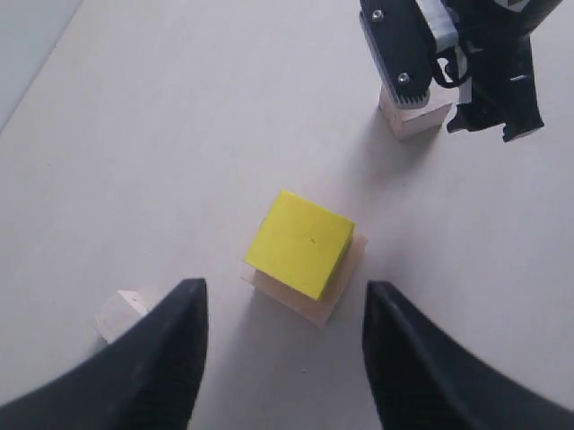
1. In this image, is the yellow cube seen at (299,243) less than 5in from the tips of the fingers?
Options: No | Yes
No
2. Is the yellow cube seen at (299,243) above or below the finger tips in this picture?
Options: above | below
above
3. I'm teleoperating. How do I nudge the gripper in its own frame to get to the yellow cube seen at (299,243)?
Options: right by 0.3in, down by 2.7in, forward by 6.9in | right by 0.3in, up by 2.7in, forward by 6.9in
right by 0.3in, down by 2.7in, forward by 6.9in
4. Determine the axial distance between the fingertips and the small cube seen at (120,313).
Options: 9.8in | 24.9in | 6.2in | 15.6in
9.8in
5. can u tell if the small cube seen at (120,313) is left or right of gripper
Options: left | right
left
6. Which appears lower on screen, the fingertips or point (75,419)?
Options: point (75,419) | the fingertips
point (75,419)
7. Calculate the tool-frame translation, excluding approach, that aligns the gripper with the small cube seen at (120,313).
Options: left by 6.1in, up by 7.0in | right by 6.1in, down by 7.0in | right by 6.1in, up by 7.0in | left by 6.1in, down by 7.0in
left by 6.1in, down by 7.0in
